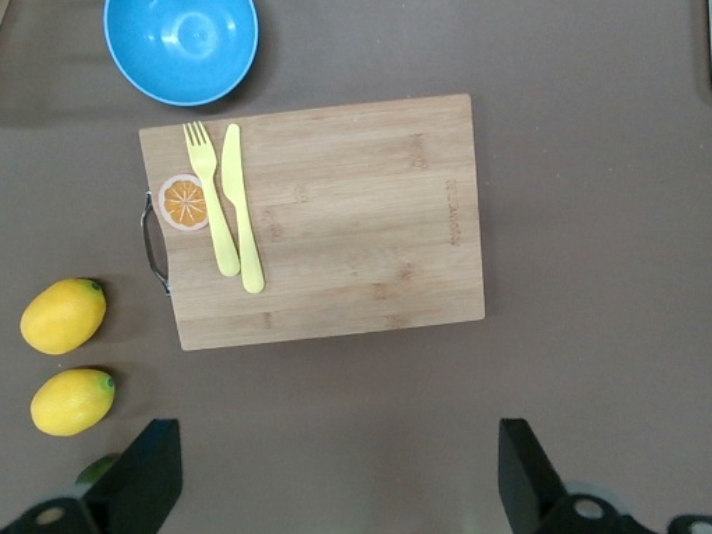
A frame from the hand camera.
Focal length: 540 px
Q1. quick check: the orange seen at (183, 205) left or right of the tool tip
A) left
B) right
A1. A)

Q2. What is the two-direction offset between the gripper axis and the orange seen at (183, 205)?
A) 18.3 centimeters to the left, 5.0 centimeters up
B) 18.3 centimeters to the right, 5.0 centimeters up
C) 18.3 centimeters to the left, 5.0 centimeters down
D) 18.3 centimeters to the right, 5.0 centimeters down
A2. A)

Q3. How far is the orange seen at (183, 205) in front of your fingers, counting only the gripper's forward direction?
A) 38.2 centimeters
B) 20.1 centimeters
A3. A)

